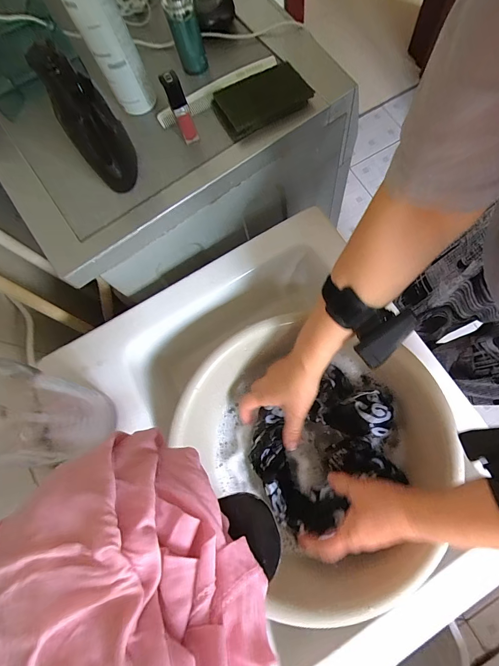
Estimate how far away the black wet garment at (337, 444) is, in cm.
43.7
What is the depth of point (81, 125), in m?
0.32
